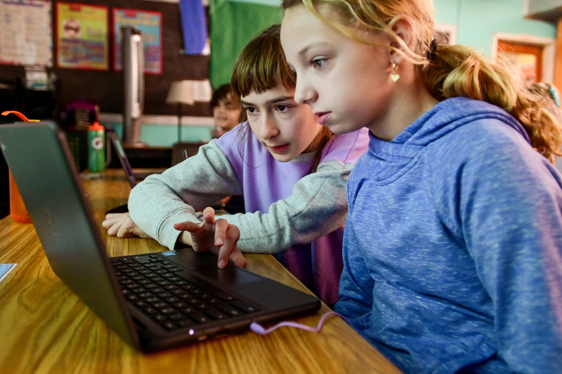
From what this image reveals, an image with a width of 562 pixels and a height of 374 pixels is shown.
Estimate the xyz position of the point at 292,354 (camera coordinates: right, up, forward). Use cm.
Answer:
(1, -16, 41)

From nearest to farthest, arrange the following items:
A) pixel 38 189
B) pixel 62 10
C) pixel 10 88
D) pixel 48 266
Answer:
pixel 38 189
pixel 48 266
pixel 10 88
pixel 62 10

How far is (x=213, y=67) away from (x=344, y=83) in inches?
141

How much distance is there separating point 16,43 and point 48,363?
3993 mm

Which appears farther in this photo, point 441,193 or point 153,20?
point 153,20

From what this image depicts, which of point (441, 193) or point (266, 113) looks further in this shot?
point (266, 113)

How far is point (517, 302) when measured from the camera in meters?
0.44

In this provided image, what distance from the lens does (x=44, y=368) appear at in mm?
377

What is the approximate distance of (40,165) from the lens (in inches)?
15.9

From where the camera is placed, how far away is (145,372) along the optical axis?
0.37 meters

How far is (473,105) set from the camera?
1.90 feet

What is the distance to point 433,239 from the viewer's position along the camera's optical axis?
57 cm

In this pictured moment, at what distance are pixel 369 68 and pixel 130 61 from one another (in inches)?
129

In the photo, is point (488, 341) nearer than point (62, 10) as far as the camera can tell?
Yes

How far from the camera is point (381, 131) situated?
28.3 inches

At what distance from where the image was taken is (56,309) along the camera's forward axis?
0.51 m

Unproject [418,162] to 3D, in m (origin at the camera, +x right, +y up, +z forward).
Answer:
(0.20, 0.04, 0.62)

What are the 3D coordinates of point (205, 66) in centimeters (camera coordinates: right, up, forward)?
(-70, 112, 402)

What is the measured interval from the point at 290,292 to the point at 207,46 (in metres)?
3.80

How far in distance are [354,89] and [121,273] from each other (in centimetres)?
43

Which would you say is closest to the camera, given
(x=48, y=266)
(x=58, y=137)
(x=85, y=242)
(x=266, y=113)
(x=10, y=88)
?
(x=58, y=137)

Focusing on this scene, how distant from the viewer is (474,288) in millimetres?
551

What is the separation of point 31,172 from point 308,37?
0.42m
